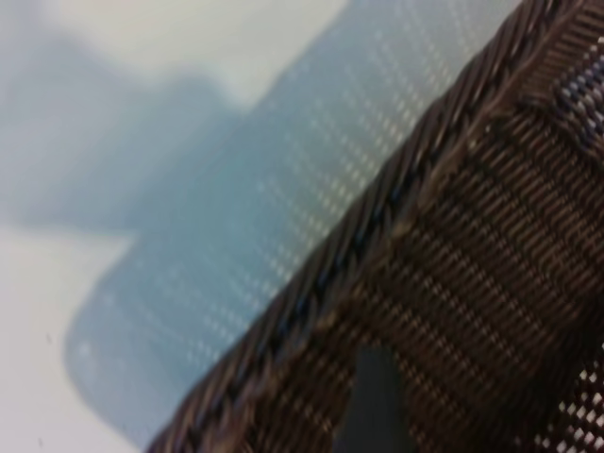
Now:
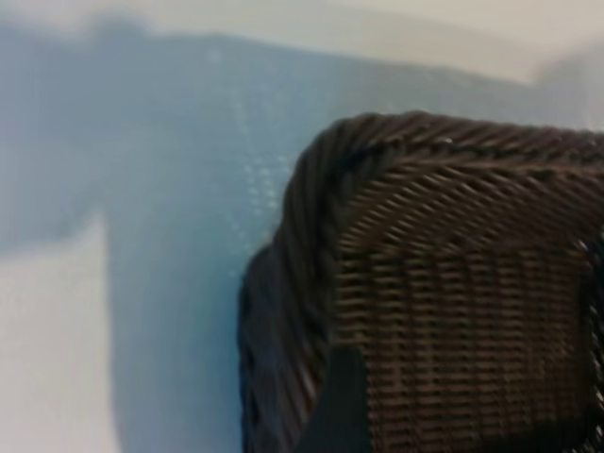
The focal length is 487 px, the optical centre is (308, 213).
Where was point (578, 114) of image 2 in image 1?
out of view
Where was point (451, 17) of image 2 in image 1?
out of view
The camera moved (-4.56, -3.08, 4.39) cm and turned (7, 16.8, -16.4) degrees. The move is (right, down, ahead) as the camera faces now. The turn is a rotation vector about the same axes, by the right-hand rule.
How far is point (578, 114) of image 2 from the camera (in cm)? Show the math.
In image 1: out of view, so can't triangulate
Depth by eye: about 32.0 cm
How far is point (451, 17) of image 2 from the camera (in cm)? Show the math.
In image 1: out of view, so can't triangulate
Depth by eye: about 26.2 cm
